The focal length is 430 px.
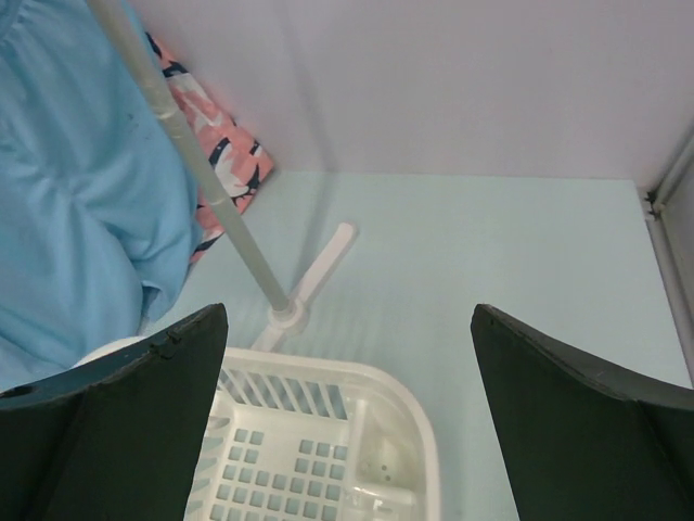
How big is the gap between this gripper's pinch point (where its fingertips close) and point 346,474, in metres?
0.315

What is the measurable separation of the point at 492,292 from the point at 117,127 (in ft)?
1.962

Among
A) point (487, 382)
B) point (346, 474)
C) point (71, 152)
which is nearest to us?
point (487, 382)

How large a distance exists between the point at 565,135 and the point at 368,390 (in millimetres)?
516

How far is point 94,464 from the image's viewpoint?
74mm

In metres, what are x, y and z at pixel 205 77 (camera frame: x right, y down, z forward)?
(-0.242, -0.306, 0.696)

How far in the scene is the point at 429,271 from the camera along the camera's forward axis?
649mm

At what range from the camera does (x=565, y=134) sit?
0.658 meters

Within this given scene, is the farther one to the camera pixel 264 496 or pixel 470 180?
pixel 470 180

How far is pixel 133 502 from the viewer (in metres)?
0.087

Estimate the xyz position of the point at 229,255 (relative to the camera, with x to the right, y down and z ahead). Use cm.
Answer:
(-20.8, -1.3, 72.2)

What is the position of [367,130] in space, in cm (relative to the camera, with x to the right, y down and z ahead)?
(2.6, -22.5, 72.2)

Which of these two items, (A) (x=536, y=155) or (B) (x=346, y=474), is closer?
(B) (x=346, y=474)

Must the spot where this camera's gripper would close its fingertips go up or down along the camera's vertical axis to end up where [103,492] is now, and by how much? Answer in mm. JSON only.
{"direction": "down", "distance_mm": 25}

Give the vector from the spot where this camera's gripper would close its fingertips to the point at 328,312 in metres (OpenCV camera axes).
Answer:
(-0.034, 0.056, 0.482)

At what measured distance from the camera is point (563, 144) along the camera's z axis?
2.213 feet

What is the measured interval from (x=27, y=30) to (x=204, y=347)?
1.935ft

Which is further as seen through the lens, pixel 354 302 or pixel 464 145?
pixel 464 145

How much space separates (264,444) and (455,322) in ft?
0.984

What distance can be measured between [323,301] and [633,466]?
0.587m

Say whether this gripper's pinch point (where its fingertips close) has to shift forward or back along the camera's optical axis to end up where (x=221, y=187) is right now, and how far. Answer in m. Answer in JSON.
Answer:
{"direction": "forward", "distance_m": 0.282}

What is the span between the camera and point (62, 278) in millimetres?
597

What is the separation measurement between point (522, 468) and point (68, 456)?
9.8 centimetres

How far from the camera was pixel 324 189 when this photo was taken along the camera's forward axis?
782 millimetres

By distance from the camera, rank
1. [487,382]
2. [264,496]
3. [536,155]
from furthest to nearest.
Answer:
[536,155], [264,496], [487,382]

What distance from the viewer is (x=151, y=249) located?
0.672m

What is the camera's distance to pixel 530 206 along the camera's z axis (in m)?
0.695
